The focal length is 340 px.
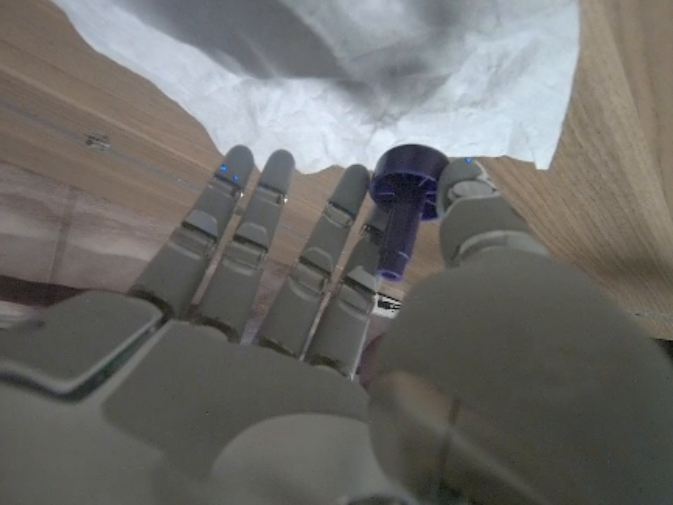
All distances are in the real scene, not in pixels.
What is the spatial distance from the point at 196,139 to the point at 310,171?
94 mm

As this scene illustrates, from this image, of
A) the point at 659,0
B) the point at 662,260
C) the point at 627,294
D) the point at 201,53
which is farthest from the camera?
the point at 627,294

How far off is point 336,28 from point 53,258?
55.7cm

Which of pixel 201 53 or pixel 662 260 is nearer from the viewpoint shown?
pixel 201 53

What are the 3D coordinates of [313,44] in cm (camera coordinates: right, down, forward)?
(-1.1, -8.4, 15.4)

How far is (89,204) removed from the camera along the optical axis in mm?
517

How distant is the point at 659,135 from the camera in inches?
7.00

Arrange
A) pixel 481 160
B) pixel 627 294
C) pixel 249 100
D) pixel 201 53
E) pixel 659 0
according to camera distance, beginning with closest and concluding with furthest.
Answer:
pixel 659 0, pixel 201 53, pixel 249 100, pixel 481 160, pixel 627 294

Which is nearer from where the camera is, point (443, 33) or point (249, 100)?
point (443, 33)

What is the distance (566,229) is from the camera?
0.295m

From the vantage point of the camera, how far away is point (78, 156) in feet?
1.166

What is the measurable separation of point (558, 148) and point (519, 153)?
0.017 meters

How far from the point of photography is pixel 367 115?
7.63 inches

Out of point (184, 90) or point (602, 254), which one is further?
point (602, 254)

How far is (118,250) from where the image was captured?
1.786ft

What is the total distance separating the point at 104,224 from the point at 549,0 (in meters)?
0.614

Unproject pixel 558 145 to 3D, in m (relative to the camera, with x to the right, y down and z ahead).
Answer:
(0.111, -0.050, 0.195)

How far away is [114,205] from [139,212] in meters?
0.040

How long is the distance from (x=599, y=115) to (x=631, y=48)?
3.7 centimetres

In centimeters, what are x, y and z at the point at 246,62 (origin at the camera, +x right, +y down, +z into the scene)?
(-4.5, -8.6, 16.7)

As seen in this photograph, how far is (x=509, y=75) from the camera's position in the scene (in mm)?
146

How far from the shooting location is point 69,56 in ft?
0.624

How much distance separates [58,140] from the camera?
0.326 m
